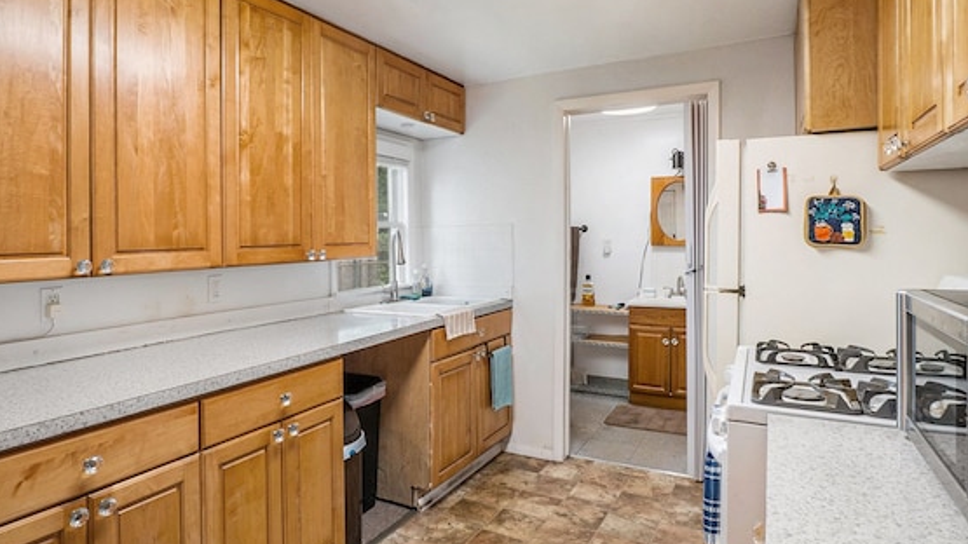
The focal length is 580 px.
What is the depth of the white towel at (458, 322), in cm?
287.4
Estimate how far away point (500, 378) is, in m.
3.232
